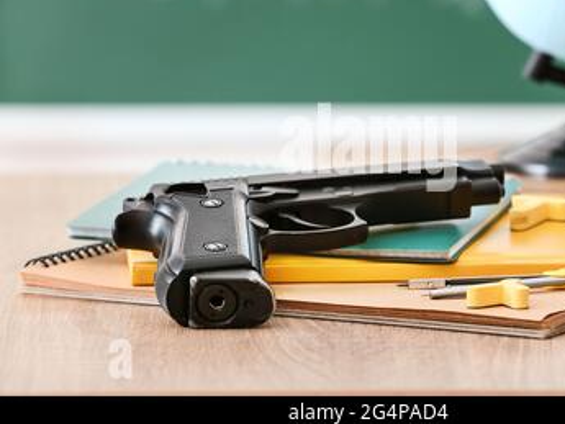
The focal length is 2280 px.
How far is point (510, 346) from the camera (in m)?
1.038
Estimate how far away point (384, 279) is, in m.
1.118
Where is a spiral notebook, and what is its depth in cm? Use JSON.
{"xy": [393, 298], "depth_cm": 108.5}
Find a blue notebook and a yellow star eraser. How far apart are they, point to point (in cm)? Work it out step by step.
Blue notebook: pixel (379, 238), depth ≈ 115.7 cm
Yellow star eraser: pixel (498, 295), depth ≈ 106.8 cm
Gap across the image ≈ 6.1 cm
Depth gap = 115.7 - 106.8 = 8.9 cm
Straight-line distance = sqrt(gap across the image^2 + depth gap^2) = sqrt(6.1^2 + 8.9^2) = 10.8 cm
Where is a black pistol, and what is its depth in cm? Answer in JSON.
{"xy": [280, 220], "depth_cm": 115.3}
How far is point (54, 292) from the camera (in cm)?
113.0
